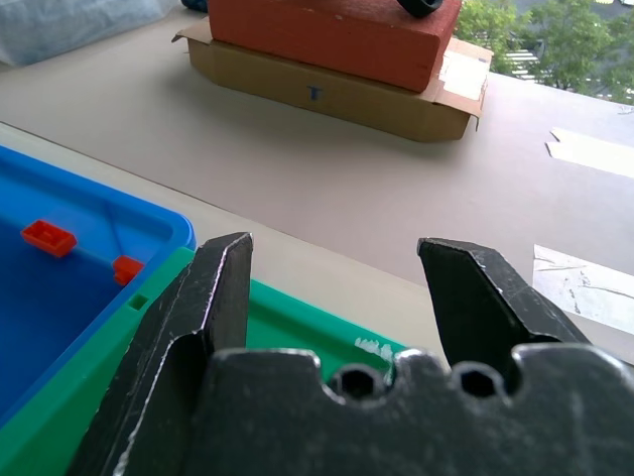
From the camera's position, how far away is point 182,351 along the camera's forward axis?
6.0cm

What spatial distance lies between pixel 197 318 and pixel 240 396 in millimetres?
15

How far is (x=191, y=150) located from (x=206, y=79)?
15.0cm

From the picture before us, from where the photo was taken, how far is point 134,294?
176mm

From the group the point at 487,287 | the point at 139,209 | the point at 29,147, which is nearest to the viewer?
the point at 487,287

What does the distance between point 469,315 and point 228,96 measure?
1.358 ft

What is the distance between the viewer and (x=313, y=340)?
19.1 centimetres

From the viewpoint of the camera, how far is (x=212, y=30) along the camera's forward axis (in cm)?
43.0

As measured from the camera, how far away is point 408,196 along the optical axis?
339mm

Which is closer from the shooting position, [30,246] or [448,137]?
[30,246]

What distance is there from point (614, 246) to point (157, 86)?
47.0 centimetres

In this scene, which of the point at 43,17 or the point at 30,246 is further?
the point at 43,17

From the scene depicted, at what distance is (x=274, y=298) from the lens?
19.8 centimetres

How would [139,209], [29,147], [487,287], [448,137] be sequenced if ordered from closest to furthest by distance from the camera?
[487,287]
[139,209]
[29,147]
[448,137]

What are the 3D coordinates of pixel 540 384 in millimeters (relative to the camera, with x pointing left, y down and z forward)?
(-31, 21, 56)

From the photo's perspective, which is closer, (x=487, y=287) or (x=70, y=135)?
(x=487, y=287)

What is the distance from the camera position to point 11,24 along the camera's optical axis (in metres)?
0.442

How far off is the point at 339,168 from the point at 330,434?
1.050 feet

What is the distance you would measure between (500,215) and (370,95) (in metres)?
0.173

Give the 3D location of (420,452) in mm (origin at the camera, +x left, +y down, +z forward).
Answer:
(-12, 26, 47)

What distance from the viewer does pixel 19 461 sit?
0.132 meters

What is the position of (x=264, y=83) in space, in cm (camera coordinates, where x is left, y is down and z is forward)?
(5.7, -16.7, 42.8)

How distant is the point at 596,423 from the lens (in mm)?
51
